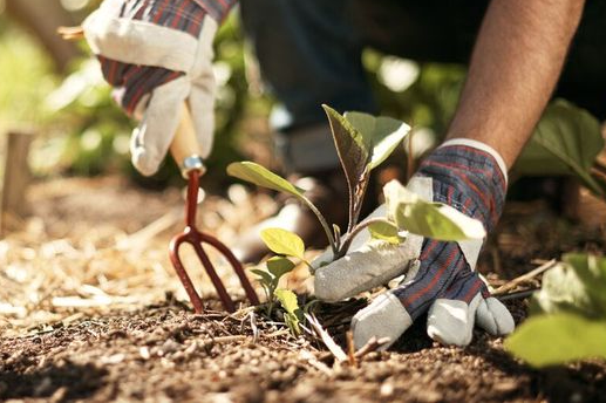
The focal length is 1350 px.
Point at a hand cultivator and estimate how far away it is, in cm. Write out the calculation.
Pixel: (191, 231)
Endpoints: (76, 27), (233, 311)
Size in the image = √((233 - 76)² + (311 - 27)²) = 325 px
Real size ≈ 27.0 cm
Distance from the camera = focal length · real size / size in the image = 1350 · 27.0 / 325 = 112.2 cm
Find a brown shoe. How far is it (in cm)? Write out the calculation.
Pixel: (301, 214)
Endpoints: (236, 257), (346, 184)
Size in the image = √((346 - 236)² + (257 - 184)²) = 132 px
Real size ≈ 13.3 cm
Distance from the camera = focal length · real size / size in the image = 1350 · 13.3 / 132 = 136.0 cm
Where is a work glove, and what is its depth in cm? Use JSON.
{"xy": [163, 39], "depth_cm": 110.4}
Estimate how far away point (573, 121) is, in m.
1.222
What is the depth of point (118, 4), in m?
1.116
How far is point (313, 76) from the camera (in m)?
1.377
